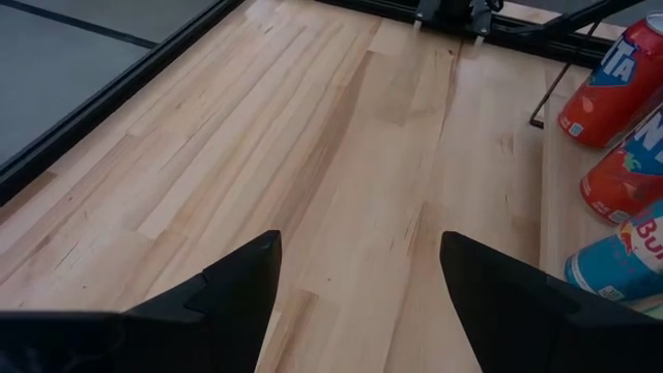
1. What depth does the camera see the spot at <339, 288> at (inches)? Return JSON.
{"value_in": 11.7}
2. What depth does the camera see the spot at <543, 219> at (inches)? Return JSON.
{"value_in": 12.4}
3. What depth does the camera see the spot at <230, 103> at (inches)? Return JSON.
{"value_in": 17.1}
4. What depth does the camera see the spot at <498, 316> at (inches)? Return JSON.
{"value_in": 3.0}
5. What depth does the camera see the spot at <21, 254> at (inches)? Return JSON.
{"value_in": 11.5}
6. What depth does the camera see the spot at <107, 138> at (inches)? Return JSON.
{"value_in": 15.1}
